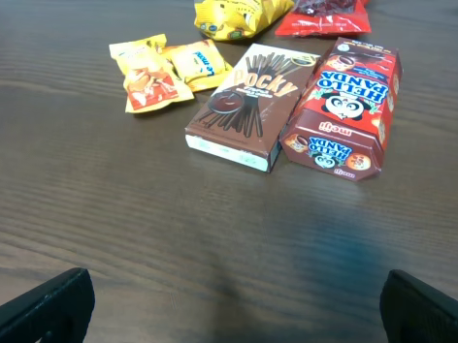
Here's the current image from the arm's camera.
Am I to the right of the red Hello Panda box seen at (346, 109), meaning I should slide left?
No.

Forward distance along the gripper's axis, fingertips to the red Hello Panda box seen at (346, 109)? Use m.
Approximately 0.175 meters.

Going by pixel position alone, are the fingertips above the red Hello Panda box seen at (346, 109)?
No.

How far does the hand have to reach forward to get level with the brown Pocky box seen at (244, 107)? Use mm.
Approximately 205 millimeters.

